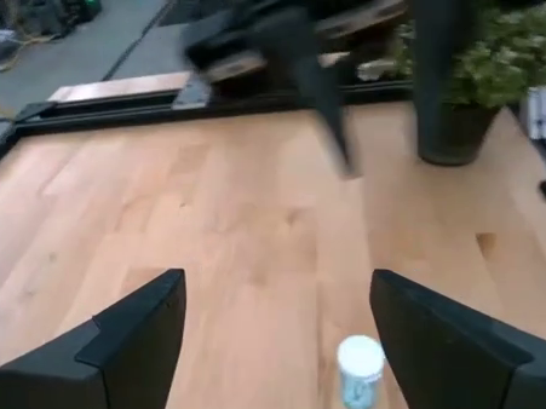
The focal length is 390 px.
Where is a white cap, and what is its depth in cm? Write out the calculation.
Pixel: (361, 351)
Endpoints: (355, 376), (367, 337)
Size in pixels = √((367 - 355)² + (376 - 337)²) = 41 px
Physical size ≈ 2.4 cm
Distance from the camera = focal length · physical size / size in pixels = 390 · 2.4 / 41 = 22.8 cm
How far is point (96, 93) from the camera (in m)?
0.73
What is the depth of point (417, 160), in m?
0.44
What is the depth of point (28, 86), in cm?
321.2
